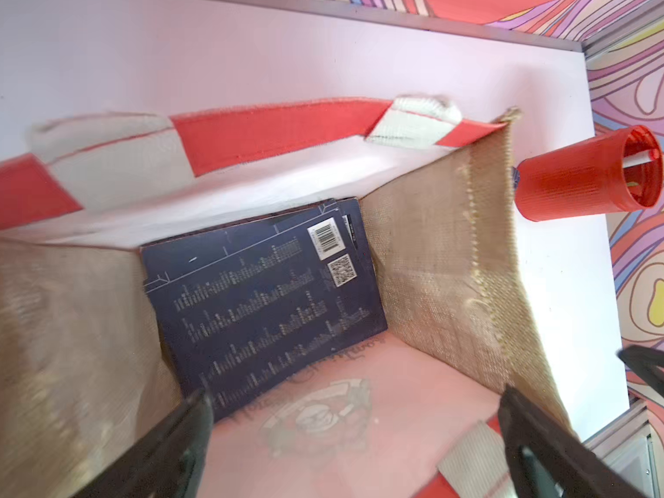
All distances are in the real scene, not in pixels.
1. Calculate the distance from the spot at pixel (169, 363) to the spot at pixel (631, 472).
891 mm
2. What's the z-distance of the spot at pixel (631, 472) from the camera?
570 mm
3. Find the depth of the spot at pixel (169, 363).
267 mm
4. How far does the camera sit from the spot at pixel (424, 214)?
223 mm
